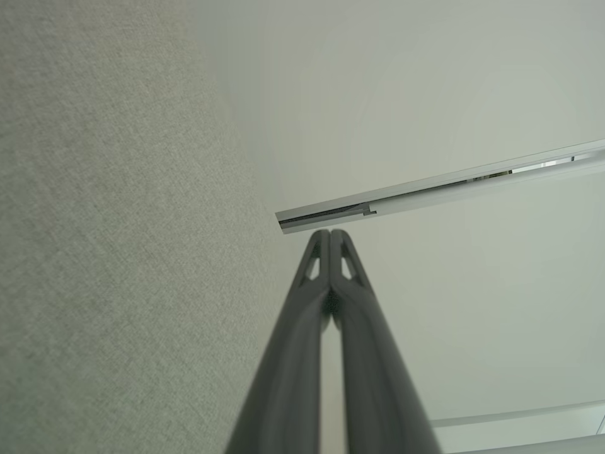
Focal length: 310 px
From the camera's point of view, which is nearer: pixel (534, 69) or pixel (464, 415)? Of the two, pixel (534, 69) and pixel (464, 415), the one nearest the camera is pixel (534, 69).
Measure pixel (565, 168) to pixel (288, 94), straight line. As the crow flies, pixel (565, 168) to pixel (288, 94) is 66.5 cm.
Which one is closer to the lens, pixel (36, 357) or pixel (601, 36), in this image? Out of pixel (36, 357) and pixel (601, 36), closest to the camera is pixel (36, 357).
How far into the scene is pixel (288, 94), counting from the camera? From where the picture was taken, pixel (288, 94) is about 66.4 cm away.
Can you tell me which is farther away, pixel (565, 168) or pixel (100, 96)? Of pixel (565, 168) and pixel (100, 96), the more distant from the viewpoint is pixel (565, 168).
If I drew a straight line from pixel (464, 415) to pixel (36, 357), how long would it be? Measured in 3D, the distance from pixel (464, 415) to pixel (36, 357) is 147.9 cm.
